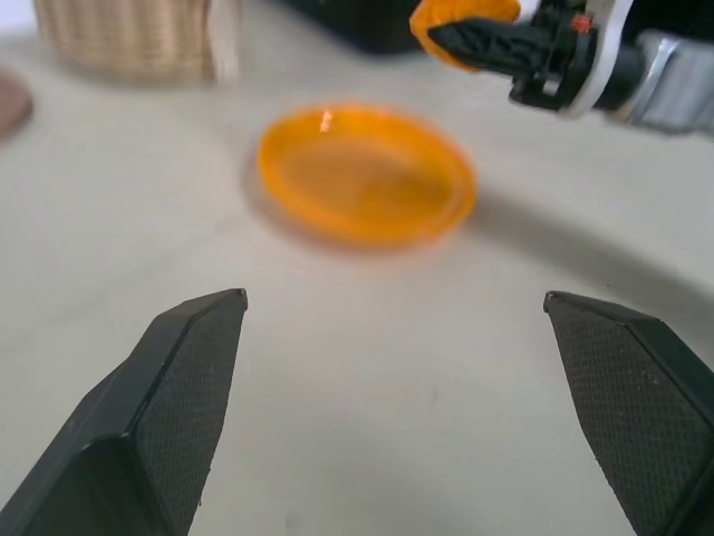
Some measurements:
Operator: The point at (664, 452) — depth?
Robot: 6.5 centimeters
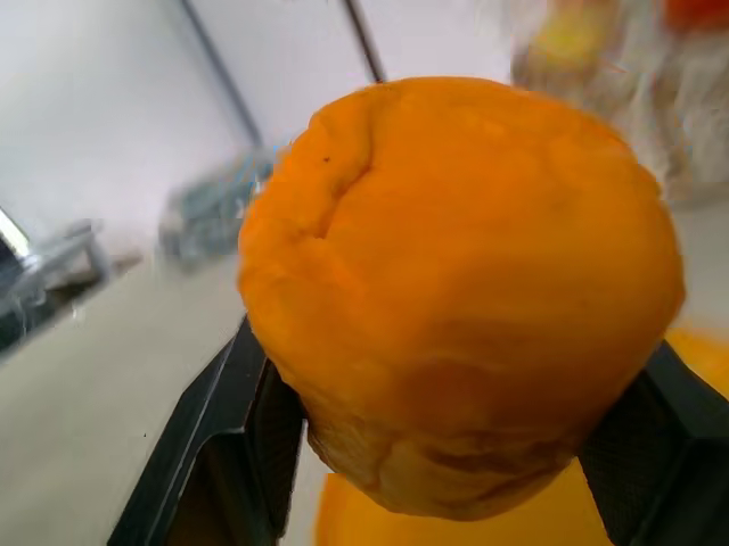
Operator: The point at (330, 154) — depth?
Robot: 6.2 centimeters
